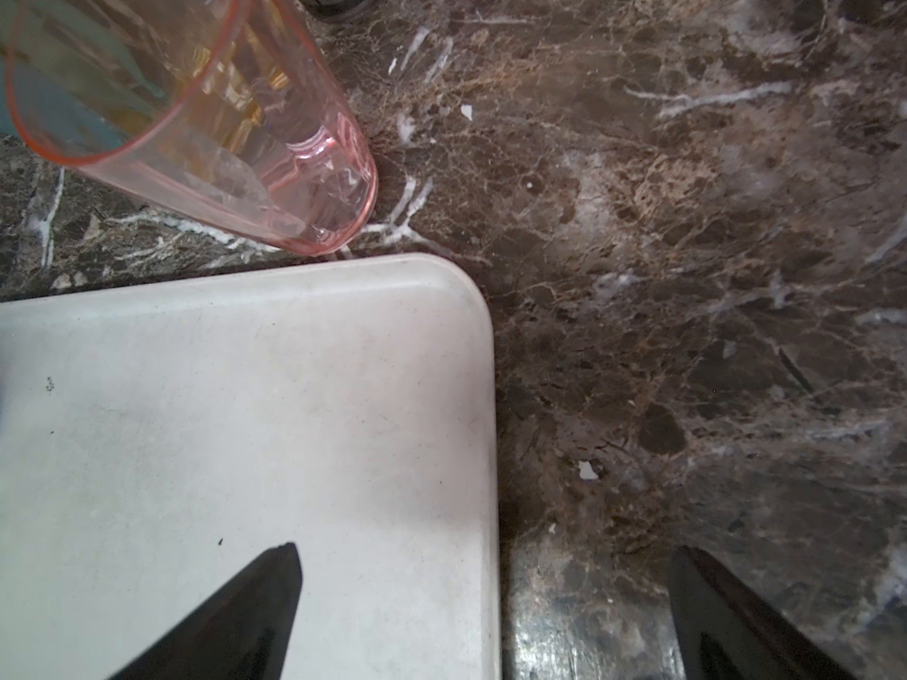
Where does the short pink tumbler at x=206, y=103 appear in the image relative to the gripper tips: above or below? In the image, the short pink tumbler at x=206, y=103 is above the gripper tips.
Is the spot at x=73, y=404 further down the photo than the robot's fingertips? No.
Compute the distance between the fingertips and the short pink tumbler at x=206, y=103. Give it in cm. The gap is 13 cm.
